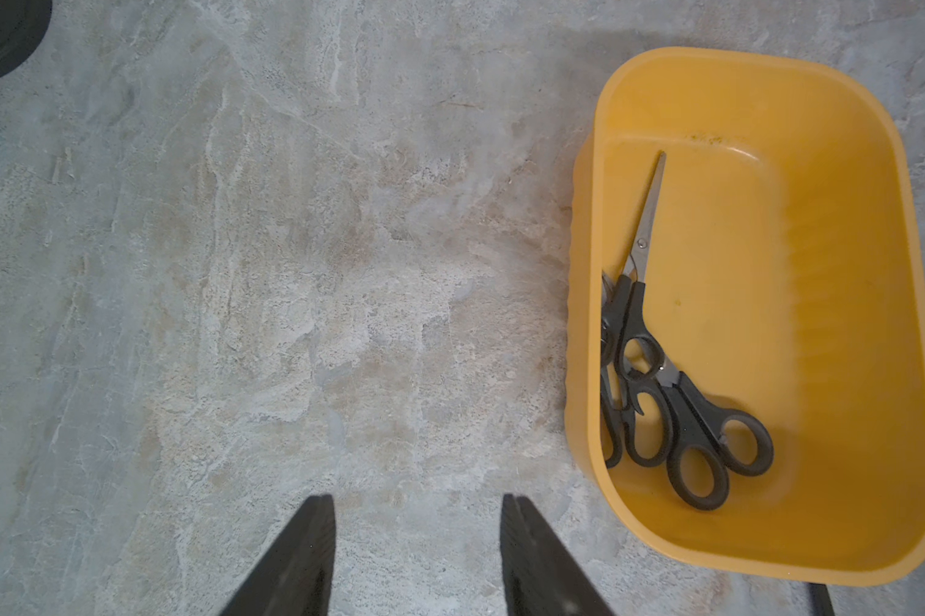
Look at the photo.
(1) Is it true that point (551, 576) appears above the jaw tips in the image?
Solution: No.
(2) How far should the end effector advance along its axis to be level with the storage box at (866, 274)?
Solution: Something like 13.5 cm.
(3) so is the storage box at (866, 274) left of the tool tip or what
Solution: no
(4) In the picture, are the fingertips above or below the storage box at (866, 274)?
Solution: The fingertips appear below the storage box at (866, 274) in the picture.
